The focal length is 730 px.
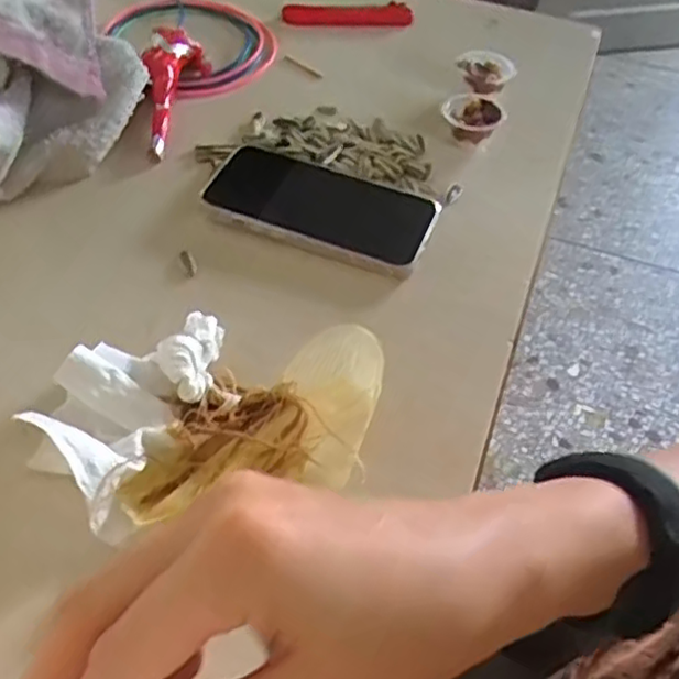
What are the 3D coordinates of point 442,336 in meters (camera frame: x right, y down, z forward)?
(0.060, -0.002, 0.422)

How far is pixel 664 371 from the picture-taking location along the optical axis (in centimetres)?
129.8

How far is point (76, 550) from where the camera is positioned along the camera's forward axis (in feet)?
1.056

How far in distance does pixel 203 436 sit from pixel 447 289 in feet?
0.569

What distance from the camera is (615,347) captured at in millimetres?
1319

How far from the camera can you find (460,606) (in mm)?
190

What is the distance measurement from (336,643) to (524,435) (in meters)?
1.047

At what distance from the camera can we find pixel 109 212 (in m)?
0.463

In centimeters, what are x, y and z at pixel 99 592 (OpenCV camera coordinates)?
(-6.4, 6.7, 19.3)

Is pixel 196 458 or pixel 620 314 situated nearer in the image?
pixel 196 458

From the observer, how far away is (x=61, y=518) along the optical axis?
1.091ft

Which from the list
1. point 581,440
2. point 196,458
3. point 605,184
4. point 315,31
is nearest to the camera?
point 196,458

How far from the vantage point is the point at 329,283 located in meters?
0.439

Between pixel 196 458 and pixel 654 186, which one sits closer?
pixel 196 458

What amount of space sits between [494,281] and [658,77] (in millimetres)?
1728

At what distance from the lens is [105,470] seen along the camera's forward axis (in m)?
0.325

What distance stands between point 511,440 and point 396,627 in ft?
3.358

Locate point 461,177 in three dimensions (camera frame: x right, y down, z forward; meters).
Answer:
(0.091, -0.121, 0.543)

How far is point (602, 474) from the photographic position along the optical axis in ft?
0.825

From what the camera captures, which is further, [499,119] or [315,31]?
[315,31]

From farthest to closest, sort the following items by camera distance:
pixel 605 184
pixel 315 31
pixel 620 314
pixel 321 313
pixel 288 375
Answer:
1. pixel 605 184
2. pixel 620 314
3. pixel 315 31
4. pixel 321 313
5. pixel 288 375

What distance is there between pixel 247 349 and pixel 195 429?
0.066m

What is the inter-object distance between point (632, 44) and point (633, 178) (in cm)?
69.7
